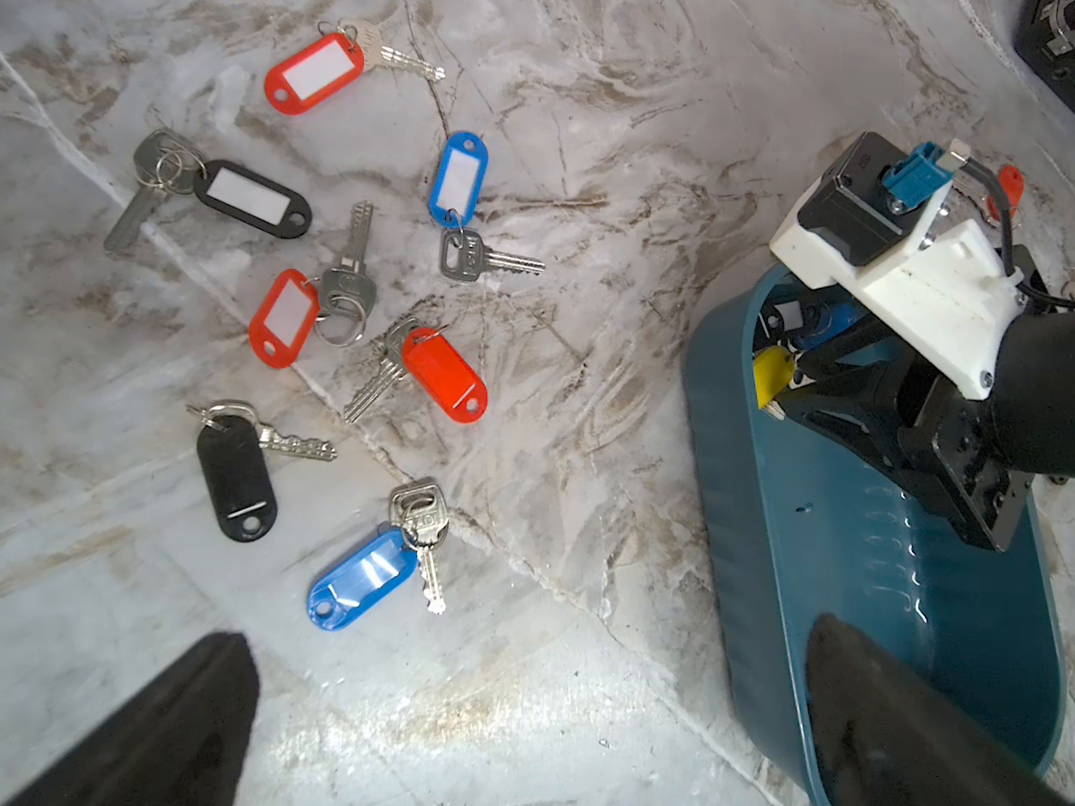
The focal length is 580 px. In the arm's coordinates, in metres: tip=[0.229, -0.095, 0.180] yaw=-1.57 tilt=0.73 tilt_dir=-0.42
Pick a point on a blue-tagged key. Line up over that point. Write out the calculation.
Blue-tagged key: pixel (378, 568)
Going straight down, the gripper lands at: (397, 528)
Gap right in the picture ≈ -0.007 m
Gap up in the picture ≈ -0.016 m
Picture right, in the arm's axes = (cos(yaw), sin(yaw)) = (cos(-1.57), sin(-1.57)) = (0.001, -1.000)
Picture up, in the arm's axes = (-sin(yaw), cos(yaw)) = (1.000, 0.001)
Move = gap right × picture right + gap up × picture up = -0.007 × (0.001, -1.000) + (-0.016) × (1.000, 0.001) = (-0.016, 0.007) m
New position = tip + move = (0.229, -0.095) + (-0.016, 0.007) = (0.213, -0.088) m
Distance to move = √((-0.016)² + 0.007²) = 0.017 m
Lined up before the move (within 0.02 m)? 0.017 < 0.02, so yes
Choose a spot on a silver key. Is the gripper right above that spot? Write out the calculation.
Silver key: pixel (464, 254)
Going straight down, the gripper lands at: (397, 528)
Gap right in the picture ≈ 0.027 m
Gap up in the picture ≈ 0.117 m
Picture right, in the arm's axes = (cos(yaw), sin(yaw)) = (cos(-1.57), sin(-1.57)) = (0.001, -1.000)
Picture up, in the arm's axes = (-sin(yaw), cos(yaw)) = (1.000, 0.001)
Move = gap right × picture right + gap up × picture up = 0.027 × (0.001, -1.000) + 0.117 × (1.000, 0.001) = (0.117, -0.027) m
New position = tip + move = (0.229, -0.095) + (0.117, -0.027) = (0.346, -0.122) m
Distance to move = √(0.117² + (-0.027)²) = 0.120 m
Lined up (within 0.02 m)? 0.120 ≥ 0.02, so no
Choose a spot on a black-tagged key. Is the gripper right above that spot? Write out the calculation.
Black-tagged key: pixel (229, 440)
Going straight down, the gripper lands at: (397, 528)
Gap right in the picture ≈ -0.068 m
Gap up in the picture ≈ 0.035 m
Picture right, in the arm's axes = (cos(yaw), sin(yaw)) = (cos(-1.57), sin(-1.57)) = (0.001, -1.000)
Picture up, in the arm's axes = (-sin(yaw), cos(yaw)) = (1.000, 0.001)
Move = gap right × picture right + gap up × picture up = -0.068 × (0.001, -1.000) + 0.035 × (1.000, 0.001) = (0.035, 0.068) m
New position = tip + move = (0.229, -0.095) + (0.035, 0.068) = (0.264, -0.027) m
Distance to move = √(0.035² + 0.068²) = 0.076 m
Lined up (within 0.02 m)? 0.076 ≥ 0.02, so no
